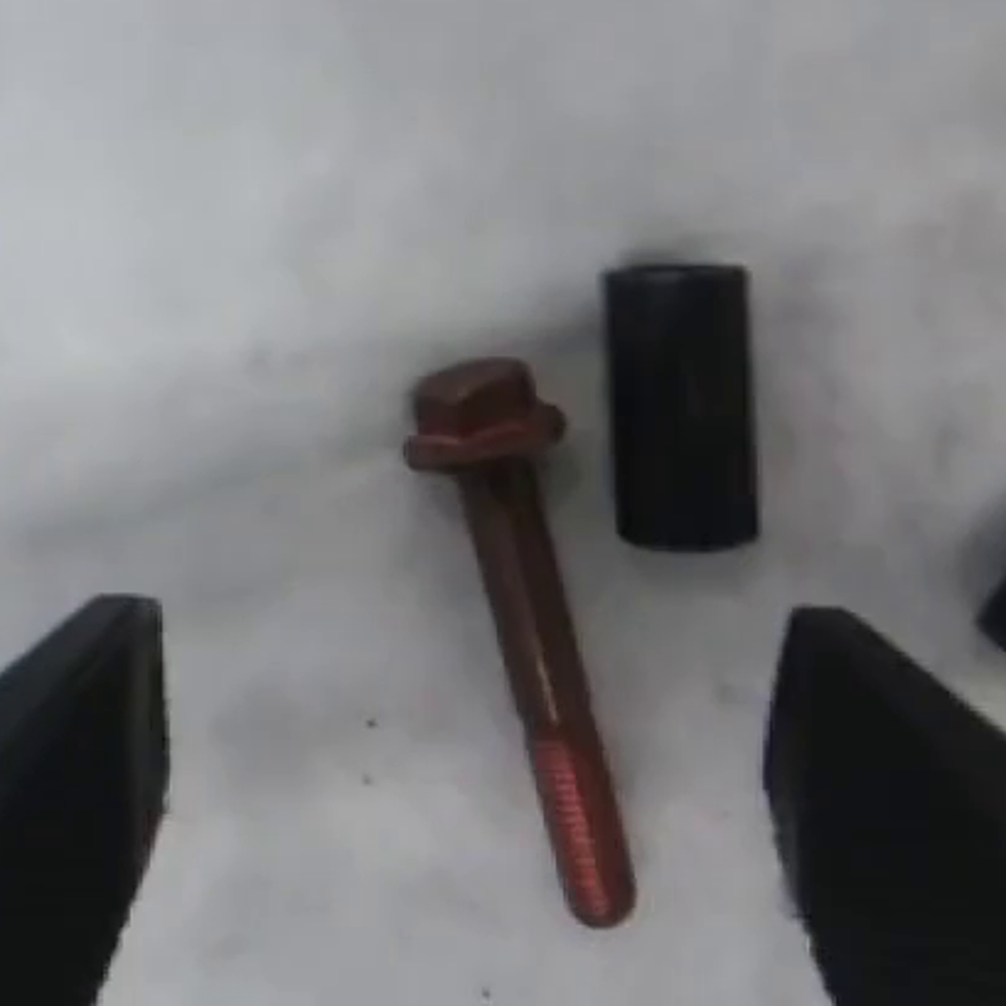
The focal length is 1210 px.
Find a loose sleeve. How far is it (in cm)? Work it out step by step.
Location: (680, 404)
Edges: (675, 265), (687, 552)
Size in pixels = √((687 − 675)² + (552 − 265)²) = 287 px
Physical size ≈ 3.5 cm
Distance = focal length × physical size / size in pixels = 1210 × 3.5 / 287 = 14.8 cm
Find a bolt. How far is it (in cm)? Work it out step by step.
Location: (537, 650)
Edges: (458, 366), (624, 826)
Size in pixels = √((624 − 458)² + (826 − 366)²) = 489 px
Physical size ≈ 6.4 cm
Distance = focal length × physical size / size in pixels = 1210 × 6.4 / 489 = 15.8 cm
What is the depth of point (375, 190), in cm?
15.0
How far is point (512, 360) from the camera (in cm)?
14.6
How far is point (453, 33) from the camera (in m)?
0.149
